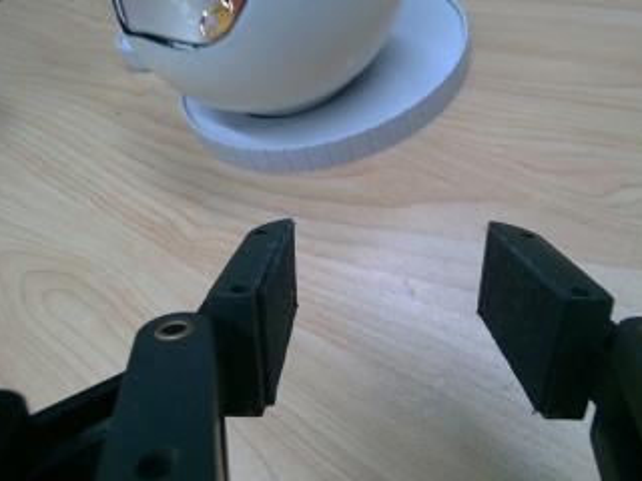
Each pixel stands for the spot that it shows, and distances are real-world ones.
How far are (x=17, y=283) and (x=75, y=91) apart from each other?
0.559 ft

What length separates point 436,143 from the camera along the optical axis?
0.661ft

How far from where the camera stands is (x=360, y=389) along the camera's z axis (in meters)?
0.146

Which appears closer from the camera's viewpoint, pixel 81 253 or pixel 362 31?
pixel 362 31

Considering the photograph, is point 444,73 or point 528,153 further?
point 444,73

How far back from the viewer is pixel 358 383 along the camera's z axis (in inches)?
5.78

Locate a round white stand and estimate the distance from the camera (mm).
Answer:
(372, 121), 200 mm

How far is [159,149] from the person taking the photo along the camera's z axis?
0.257 metres

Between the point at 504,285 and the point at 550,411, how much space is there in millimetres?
26

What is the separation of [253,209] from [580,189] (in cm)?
14.2

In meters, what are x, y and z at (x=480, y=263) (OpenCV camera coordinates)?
(0.060, 0.009, 0.160)

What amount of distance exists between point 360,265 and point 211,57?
0.098 meters

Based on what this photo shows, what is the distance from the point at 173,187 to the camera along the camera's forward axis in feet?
0.766

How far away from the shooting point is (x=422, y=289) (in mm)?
160

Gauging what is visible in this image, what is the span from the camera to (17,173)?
11.14 inches

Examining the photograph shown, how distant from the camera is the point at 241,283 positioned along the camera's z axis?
0.257 feet

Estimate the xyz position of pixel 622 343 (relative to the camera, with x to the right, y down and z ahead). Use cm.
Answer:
(4.7, 1.6, 6.4)

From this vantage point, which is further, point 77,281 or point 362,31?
point 77,281
